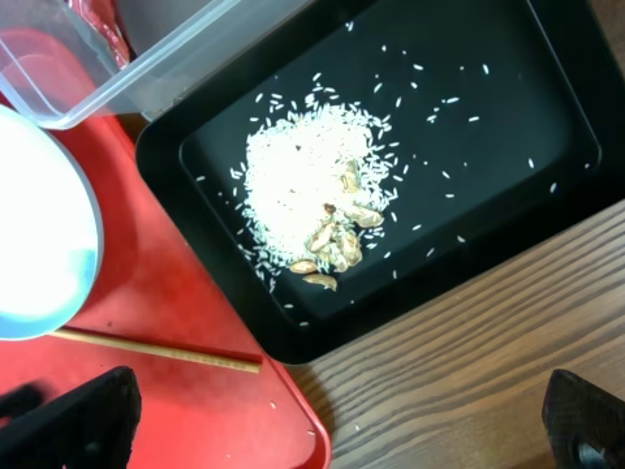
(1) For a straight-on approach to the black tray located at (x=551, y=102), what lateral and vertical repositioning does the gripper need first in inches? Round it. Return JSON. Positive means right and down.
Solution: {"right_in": 5, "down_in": -1}
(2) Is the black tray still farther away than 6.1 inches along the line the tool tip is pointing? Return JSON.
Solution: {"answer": true}
